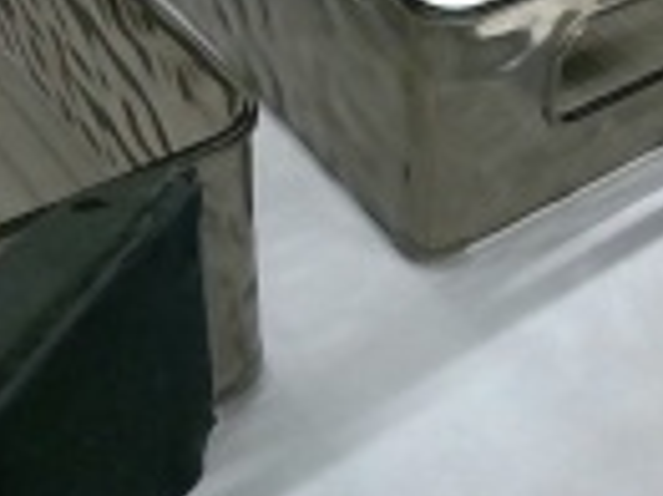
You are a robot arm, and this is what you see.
The depth offset of the spot at pixel <635, 53> relative to the spot at pixel <144, 260> is 23.8 centimeters.
Between the spot at pixel <291, 37> and the spot at pixel <169, 83>, the one more in the foreground is the spot at pixel <169, 83>.
The camera depth at the spot at pixel <523, 139> is 25.5 centimeters.
The spot at pixel <83, 118> is at a depth of 29.0 centimeters.
The actual distance between the spot at pixel <265, 98> and the spot at pixel <291, 37> is close to 3.3 centimeters.
Seen from the camera, the spot at pixel <265, 98> lies at a depth of 30.7 centimeters.
